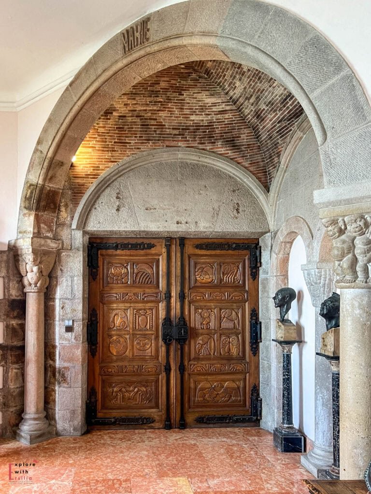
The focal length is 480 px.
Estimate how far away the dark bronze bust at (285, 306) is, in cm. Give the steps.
Edge pixels: (295, 290), (279, 320)
True size ≈ 30.8 cm
Size in the image = √((295 − 279)² + (320 − 290)²) = 34 px
Depth = focal length × true size / size in the image = 480 × 30.8 / 34 = 434.8 cm
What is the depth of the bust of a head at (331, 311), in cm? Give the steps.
Edge pixels: (333, 292), (332, 328)
True size ≈ 25.9 cm
Size in the image = √((333 − 332)² + (328 − 292)²) = 36 px
Depth = focal length × true size / size in the image = 480 × 25.9 / 36 = 345.3 cm
